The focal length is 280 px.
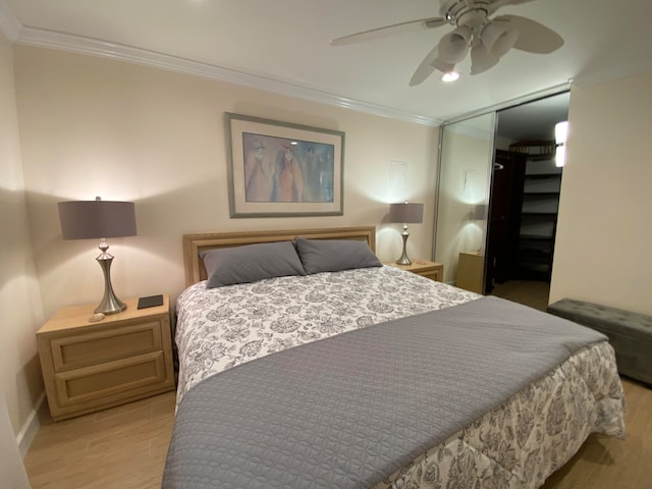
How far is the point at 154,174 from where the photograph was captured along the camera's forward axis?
2170 millimetres

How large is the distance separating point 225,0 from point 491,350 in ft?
7.35

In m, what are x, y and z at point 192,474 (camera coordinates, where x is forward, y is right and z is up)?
(0.68, -0.33, -0.57)

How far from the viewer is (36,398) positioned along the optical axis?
1.73 metres

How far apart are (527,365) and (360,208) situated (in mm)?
2350

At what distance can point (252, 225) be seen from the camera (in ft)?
8.57

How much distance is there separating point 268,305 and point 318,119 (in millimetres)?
2017

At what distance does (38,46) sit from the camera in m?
1.78

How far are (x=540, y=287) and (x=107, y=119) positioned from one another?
5.62 meters

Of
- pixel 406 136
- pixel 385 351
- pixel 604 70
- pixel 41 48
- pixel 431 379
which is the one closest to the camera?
pixel 431 379

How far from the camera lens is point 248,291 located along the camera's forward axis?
194 cm

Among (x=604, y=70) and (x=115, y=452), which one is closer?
(x=115, y=452)

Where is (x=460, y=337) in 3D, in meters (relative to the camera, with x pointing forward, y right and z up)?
(1.30, 0.64, -0.44)

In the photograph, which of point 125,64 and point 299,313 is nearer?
point 299,313

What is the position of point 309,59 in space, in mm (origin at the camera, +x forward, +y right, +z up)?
(2127, -130, 1428)

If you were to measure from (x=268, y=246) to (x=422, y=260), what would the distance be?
2.25 m

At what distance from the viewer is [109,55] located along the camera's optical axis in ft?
6.40

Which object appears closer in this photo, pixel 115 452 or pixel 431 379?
pixel 431 379

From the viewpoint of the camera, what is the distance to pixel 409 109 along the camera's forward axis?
3.20 metres

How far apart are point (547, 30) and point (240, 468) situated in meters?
2.05

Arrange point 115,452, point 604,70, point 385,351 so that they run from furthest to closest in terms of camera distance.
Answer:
1. point 604,70
2. point 115,452
3. point 385,351

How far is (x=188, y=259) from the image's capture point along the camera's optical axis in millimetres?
2309

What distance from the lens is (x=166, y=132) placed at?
2182 mm
